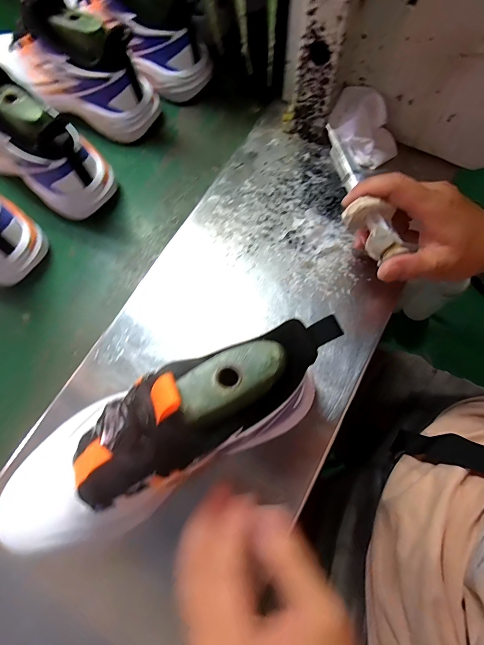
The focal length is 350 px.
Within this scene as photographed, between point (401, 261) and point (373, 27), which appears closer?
point (401, 261)

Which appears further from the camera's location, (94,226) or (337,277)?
(94,226)

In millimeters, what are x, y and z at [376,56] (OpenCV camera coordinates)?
(131, -258, 337)

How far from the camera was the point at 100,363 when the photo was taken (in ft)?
1.082

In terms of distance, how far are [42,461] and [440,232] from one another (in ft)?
1.149

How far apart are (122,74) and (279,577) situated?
49.0 cm

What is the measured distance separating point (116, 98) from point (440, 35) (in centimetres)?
33.9

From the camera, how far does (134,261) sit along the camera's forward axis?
1.326 feet

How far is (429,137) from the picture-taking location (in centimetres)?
38.3

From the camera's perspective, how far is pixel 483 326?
101.8 centimetres

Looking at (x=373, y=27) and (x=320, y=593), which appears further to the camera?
(x=373, y=27)

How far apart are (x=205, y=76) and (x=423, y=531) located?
1.910ft

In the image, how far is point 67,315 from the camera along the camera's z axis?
1.270ft

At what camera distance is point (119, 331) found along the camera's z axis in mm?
342

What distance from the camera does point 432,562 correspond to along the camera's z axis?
30.5cm

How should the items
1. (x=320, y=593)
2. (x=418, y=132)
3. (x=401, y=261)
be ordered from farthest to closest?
(x=418, y=132) → (x=401, y=261) → (x=320, y=593)

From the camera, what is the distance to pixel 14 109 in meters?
0.335

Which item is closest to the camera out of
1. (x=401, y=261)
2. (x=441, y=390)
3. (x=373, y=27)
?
(x=401, y=261)

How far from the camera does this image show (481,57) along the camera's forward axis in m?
0.299

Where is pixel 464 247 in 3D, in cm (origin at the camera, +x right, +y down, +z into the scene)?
(17.6, -5.9, 27.5)

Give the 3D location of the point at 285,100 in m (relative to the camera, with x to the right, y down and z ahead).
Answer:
(0.054, -0.275, 0.430)

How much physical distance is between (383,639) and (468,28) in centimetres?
55.7

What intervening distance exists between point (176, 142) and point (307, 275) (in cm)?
26.8
